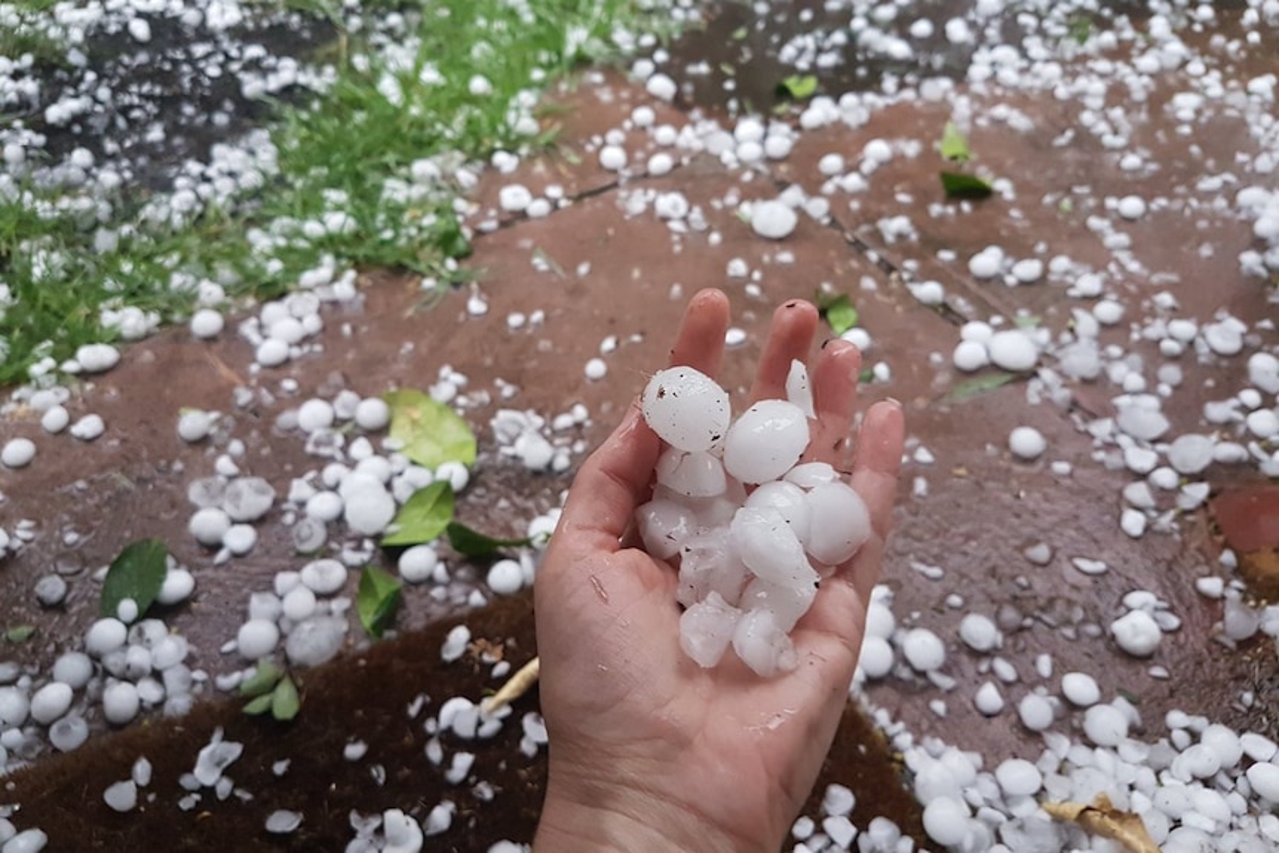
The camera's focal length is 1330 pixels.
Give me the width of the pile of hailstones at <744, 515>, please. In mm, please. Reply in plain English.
A grasp on the pile of hailstones at <744, 515> requires a jaw opening of about 63 mm.
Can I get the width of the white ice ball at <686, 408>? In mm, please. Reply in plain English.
In reality, the white ice ball at <686, 408> is 22 mm wide.
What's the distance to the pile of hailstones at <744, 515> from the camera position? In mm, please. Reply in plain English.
As far as I can tell, the pile of hailstones at <744, 515> is 369 mm from the camera.
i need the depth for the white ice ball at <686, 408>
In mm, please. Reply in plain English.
The white ice ball at <686, 408> has a depth from the camera of 370 mm.
